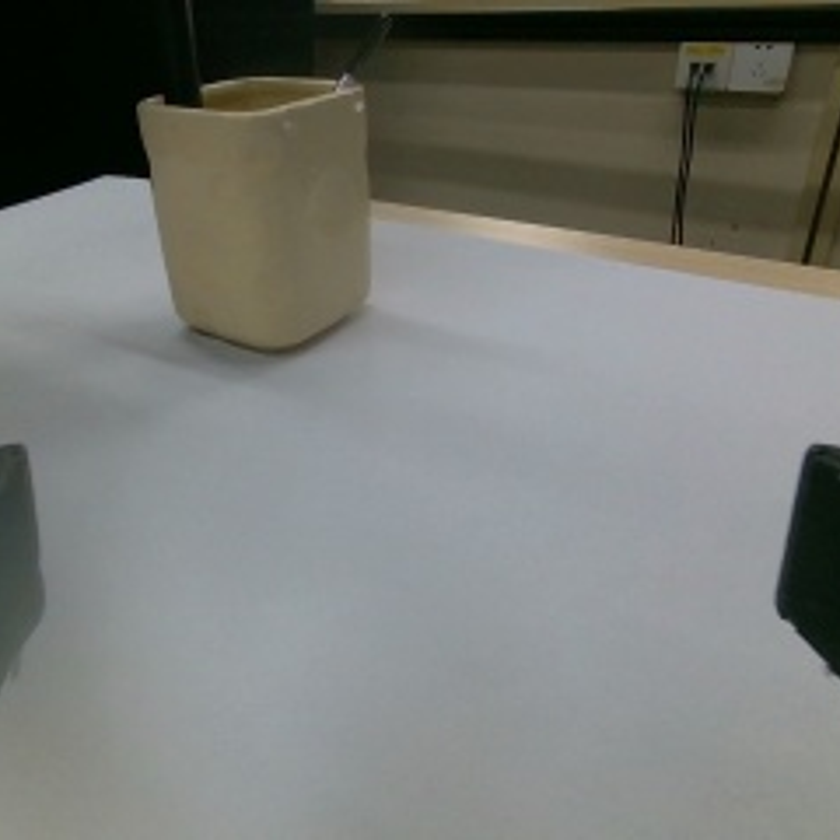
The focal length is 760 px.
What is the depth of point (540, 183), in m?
1.532
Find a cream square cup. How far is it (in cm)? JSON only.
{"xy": [260, 180], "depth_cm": 30.9}
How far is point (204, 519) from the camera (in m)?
0.257
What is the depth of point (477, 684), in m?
0.193
